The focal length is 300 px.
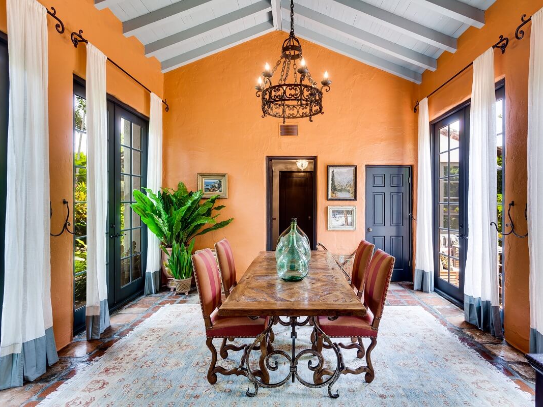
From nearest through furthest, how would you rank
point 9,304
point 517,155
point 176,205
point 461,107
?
point 9,304, point 517,155, point 461,107, point 176,205

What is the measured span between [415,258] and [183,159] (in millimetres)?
4032

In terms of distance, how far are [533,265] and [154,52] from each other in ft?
16.2

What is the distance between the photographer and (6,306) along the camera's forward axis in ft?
6.97

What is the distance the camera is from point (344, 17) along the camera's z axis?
13.1 ft

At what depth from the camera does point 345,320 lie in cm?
215

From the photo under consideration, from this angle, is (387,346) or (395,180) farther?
(395,180)

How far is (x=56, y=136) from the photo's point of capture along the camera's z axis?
105 inches

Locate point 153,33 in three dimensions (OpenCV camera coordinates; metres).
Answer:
(-1.59, -2.29, 4.10)

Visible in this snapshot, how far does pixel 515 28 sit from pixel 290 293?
121 inches

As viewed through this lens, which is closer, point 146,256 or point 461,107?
point 461,107

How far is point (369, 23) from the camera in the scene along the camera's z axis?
13.1 ft

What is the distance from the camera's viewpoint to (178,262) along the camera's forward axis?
14.2ft

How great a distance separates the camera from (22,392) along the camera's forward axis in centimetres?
210

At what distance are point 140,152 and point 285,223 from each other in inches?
157

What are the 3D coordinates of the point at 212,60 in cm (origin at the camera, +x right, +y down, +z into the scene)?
(-96, -235, 496)

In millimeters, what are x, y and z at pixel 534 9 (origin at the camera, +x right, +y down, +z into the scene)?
(2197, -1620, 2406)

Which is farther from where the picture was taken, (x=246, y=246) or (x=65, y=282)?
(x=246, y=246)

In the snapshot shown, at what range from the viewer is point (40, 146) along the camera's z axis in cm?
232

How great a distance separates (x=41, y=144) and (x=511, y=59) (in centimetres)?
406

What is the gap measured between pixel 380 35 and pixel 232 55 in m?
2.32

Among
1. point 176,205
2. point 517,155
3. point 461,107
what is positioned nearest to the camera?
point 517,155

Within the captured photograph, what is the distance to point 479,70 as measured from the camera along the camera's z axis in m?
3.00
